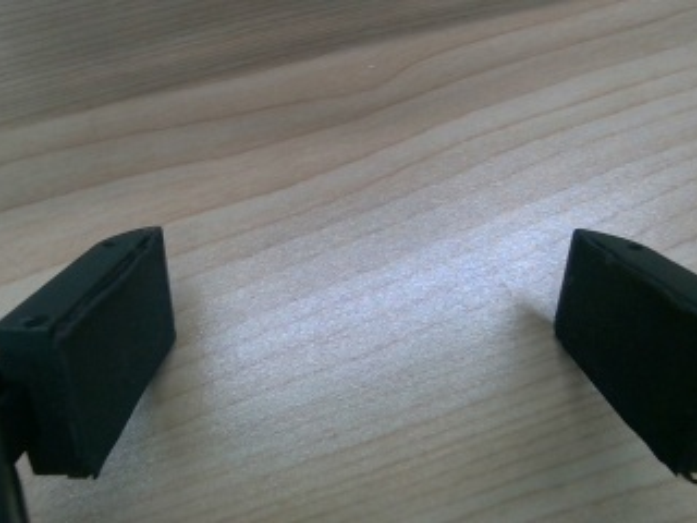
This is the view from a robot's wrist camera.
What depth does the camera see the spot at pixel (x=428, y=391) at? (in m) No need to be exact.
Close to 0.10 meters.
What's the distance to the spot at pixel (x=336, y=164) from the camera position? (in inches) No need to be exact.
Its depth is about 5 inches.
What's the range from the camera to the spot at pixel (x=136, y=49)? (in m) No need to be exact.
0.13 meters or so.
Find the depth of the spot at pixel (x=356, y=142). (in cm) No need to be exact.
It's 12 centimeters away.
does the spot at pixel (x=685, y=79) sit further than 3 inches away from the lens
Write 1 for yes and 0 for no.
1
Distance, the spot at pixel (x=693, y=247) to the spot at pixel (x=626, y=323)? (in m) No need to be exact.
It comes to 0.05 meters.
